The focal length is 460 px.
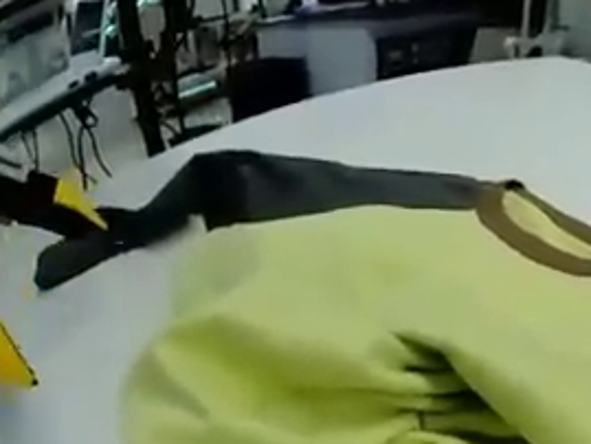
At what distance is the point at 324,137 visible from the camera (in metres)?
0.498

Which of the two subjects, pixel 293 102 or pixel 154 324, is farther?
pixel 293 102

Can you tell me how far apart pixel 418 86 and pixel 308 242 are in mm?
445

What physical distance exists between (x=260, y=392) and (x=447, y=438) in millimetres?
65

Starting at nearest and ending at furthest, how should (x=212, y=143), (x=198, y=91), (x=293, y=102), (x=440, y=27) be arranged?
(x=212, y=143), (x=440, y=27), (x=293, y=102), (x=198, y=91)

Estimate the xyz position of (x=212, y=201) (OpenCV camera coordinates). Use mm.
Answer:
(-66, -18, 360)

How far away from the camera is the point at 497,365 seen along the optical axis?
13.0cm

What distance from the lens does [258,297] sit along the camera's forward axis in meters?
0.164

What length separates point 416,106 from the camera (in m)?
0.557

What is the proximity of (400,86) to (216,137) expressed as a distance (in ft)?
0.900

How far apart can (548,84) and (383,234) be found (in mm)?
524

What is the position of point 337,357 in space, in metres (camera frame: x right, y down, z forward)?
(0.013, 0.044, 0.148)

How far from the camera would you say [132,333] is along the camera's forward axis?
27.0 centimetres

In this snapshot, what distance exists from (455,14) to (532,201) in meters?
2.094

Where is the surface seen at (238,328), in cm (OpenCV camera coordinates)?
(-2.0, 3.4, 15.2)

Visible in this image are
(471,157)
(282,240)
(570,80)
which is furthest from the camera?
(570,80)

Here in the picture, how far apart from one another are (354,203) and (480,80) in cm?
45.6

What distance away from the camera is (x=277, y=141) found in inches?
20.16

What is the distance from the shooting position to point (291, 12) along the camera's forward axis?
2.610 m

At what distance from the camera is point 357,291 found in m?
0.240

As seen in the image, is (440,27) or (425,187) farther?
(440,27)

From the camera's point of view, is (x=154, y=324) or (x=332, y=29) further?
(x=332, y=29)

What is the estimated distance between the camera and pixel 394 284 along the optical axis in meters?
0.241
